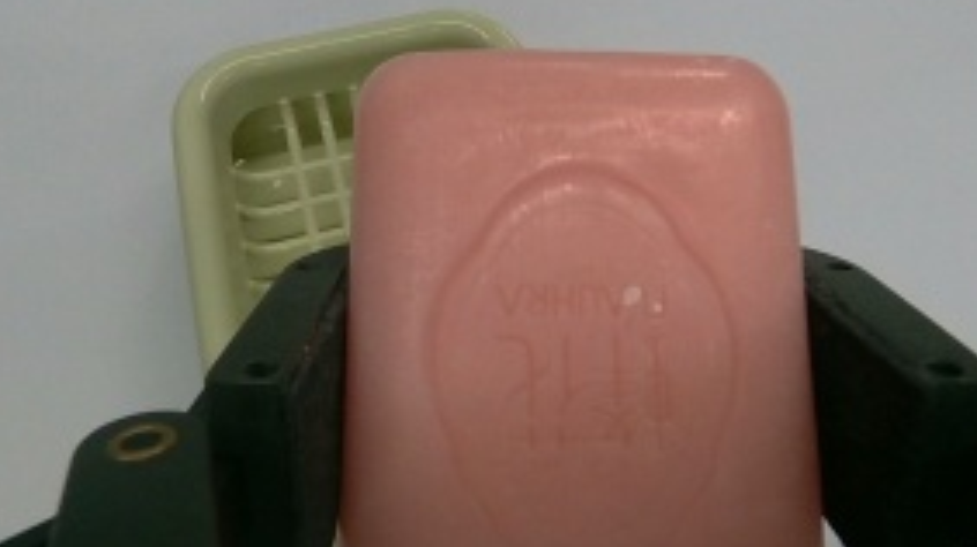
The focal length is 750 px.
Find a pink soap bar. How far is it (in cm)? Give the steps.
Position in the image: (583, 507)
Opposite edges: (351, 361), (808, 361)
Size in pixels = 808 − 351 = 457 px
Physical size ≈ 5.0 cm
Distance = focal length × physical size ÷ size in pixels = 750 × 5.0 ÷ 457 = 8.2 cm
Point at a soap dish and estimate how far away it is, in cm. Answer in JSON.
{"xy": [261, 109], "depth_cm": 18.8}
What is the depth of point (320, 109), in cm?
19.2
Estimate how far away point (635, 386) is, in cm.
7.8
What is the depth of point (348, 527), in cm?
7.9
